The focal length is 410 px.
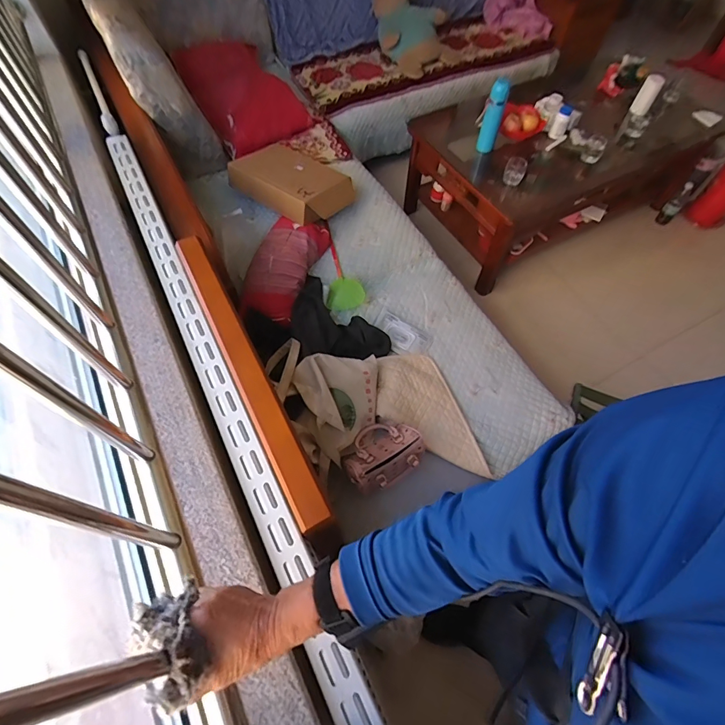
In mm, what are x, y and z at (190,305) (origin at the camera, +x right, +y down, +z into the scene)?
(-395, -130, 943)

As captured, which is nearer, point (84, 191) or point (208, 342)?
point (208, 342)

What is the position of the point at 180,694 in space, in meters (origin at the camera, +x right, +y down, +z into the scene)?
(-0.165, 0.301, 0.372)

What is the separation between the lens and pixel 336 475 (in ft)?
3.238

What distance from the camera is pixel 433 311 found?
133.2cm

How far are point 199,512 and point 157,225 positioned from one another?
77.0 centimetres

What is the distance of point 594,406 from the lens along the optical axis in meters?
1.289

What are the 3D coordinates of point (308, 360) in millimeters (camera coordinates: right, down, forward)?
(-137, -6, 1050)

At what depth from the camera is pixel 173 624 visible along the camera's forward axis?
399mm

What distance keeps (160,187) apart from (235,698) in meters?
1.240

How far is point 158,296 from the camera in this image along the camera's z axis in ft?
3.056

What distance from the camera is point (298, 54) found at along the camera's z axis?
225.1 centimetres

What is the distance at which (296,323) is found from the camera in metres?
1.156

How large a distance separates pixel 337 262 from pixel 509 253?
77.1 centimetres

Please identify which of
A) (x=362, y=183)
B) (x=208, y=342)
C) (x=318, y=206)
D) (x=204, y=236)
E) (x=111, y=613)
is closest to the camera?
(x=111, y=613)

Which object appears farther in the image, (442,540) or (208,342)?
(208,342)

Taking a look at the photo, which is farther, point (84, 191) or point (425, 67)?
point (425, 67)

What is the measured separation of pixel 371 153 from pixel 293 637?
7.538 feet

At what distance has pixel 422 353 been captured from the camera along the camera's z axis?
1248 millimetres

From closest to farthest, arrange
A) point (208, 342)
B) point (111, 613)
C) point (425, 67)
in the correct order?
1. point (111, 613)
2. point (208, 342)
3. point (425, 67)

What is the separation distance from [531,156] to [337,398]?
148.2 centimetres

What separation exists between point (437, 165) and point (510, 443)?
123.5 centimetres

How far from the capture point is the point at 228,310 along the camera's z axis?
869 mm
